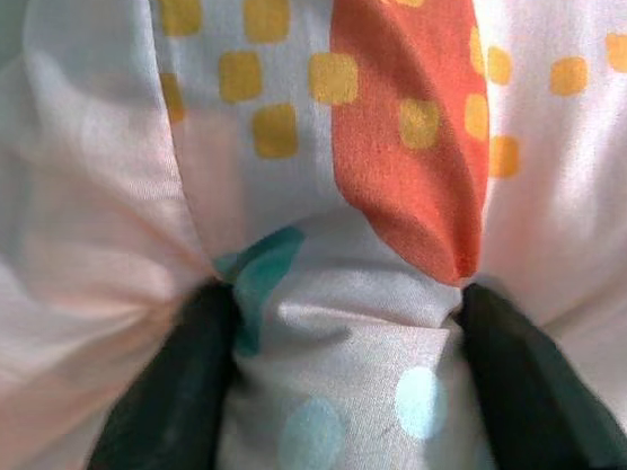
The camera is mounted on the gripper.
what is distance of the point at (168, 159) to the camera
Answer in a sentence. The camera sees the point at (168, 159) at a depth of 3.1 in.
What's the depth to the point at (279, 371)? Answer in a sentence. The estimated depth of the point at (279, 371) from the camera is 3.0 in.
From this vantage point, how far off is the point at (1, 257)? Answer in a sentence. Measured from the camera, the point at (1, 257) is 3.7 in away.
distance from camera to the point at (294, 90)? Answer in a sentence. The point at (294, 90) has a depth from the camera of 2.8 in.
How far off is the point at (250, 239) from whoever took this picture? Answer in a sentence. The picture puts the point at (250, 239) at a depth of 3.4 in.
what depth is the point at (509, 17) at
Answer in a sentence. Judging by eye, the point at (509, 17) is 3.4 in from the camera.
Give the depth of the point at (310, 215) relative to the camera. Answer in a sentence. The picture puts the point at (310, 215) at a depth of 3.1 in.
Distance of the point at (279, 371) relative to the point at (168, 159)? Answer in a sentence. The actual distance between the point at (168, 159) and the point at (279, 371) is close to 1.6 in.
